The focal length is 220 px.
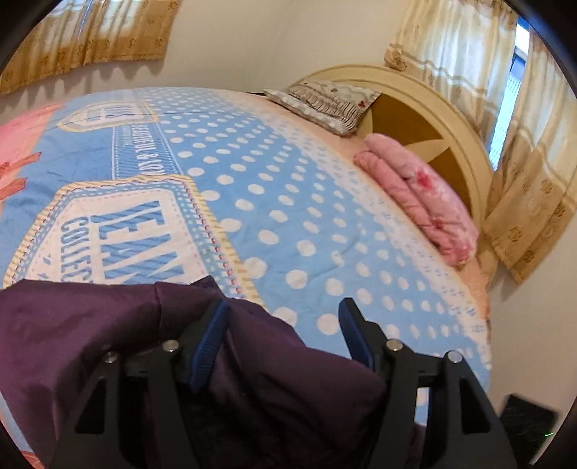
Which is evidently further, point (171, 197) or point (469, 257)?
point (469, 257)

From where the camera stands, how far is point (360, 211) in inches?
19.39

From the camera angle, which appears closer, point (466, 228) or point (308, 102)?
point (466, 228)

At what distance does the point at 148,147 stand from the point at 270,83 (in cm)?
178.4

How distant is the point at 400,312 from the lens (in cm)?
31.9

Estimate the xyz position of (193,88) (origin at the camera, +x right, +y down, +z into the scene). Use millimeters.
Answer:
(-436, -777, 819)

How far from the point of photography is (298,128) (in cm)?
80.1

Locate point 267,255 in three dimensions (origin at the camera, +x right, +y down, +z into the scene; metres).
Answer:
(-0.020, 0.011, 0.305)

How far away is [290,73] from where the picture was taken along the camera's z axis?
143.7cm

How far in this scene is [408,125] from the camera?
926 millimetres

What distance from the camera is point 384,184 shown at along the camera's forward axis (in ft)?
2.211

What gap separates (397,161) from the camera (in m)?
0.639

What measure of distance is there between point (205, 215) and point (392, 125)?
1.193 meters

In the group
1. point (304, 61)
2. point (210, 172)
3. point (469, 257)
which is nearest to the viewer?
point (210, 172)

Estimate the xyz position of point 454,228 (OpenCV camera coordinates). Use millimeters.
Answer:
(532, -56, 530)

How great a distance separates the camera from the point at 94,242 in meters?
0.206

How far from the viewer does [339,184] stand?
55.2cm

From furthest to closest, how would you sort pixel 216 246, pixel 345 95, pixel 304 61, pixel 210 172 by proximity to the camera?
pixel 304 61, pixel 345 95, pixel 210 172, pixel 216 246

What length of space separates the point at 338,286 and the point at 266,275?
107 mm

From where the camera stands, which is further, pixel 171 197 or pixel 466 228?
pixel 466 228

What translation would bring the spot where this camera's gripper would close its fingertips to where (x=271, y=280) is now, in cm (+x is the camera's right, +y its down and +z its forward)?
(-1.4, 0.8, 14.9)

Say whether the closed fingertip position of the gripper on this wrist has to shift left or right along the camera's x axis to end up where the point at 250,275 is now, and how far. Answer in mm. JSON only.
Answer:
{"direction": "left", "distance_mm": 39}

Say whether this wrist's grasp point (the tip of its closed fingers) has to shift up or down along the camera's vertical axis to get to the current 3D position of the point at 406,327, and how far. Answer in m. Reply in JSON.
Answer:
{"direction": "down", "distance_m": 0.095}

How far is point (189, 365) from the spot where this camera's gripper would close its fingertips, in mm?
73

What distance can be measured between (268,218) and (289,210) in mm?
52

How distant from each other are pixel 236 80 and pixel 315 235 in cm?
198.0

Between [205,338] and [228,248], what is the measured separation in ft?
0.699
